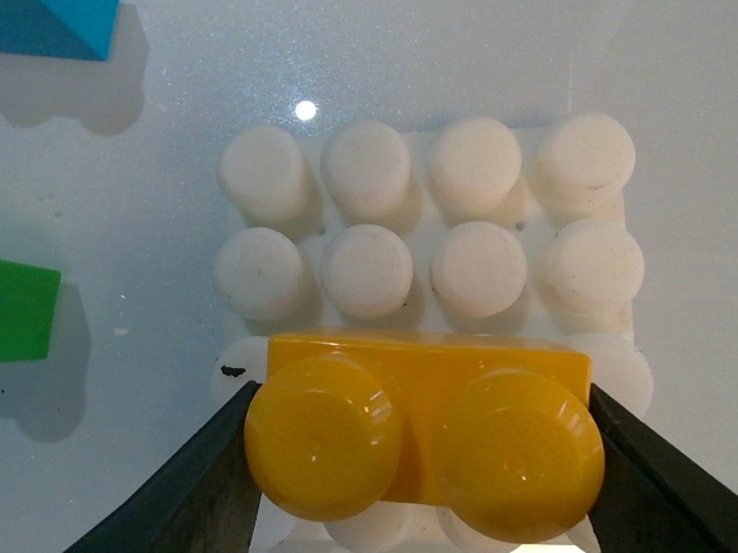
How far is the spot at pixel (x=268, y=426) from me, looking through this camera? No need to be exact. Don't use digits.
Eight centimetres.
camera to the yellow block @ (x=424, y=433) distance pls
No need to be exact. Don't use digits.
Nine centimetres.
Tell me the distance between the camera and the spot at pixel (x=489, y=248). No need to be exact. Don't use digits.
Fourteen centimetres.
